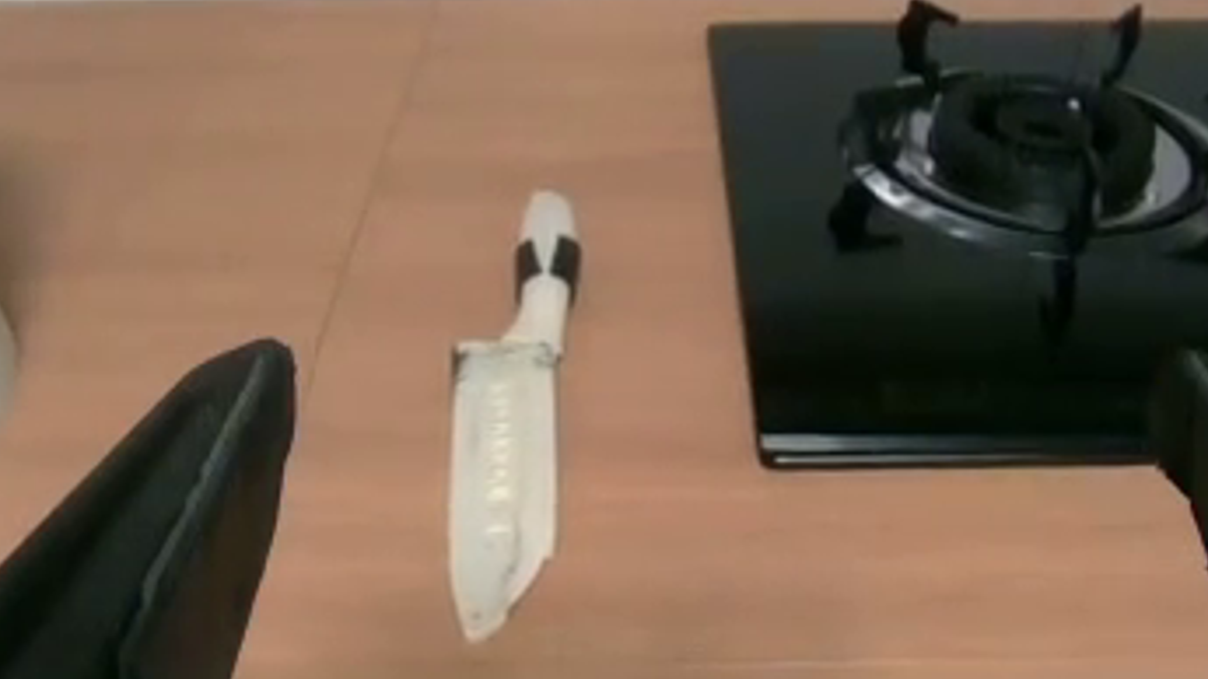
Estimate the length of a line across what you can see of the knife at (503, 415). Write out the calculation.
True size: about 4.4 cm
Edge pixels: (452, 411), (560, 420)
Apparent size = sqrt((560 - 452)^2 + (420 - 411)^2) = 108 px
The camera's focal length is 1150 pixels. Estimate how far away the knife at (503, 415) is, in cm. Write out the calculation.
Depth = focal length * true size / apparent size = 1150 * 4.4 / 108 = 46.9 cm
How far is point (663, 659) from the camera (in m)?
0.389
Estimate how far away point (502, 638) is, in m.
0.395
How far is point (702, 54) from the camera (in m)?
0.725
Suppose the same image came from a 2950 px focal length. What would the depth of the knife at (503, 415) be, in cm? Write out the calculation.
Depth = focal length * true size / apparent size = 2950 * 4.4 / 108 = 120.2 cm
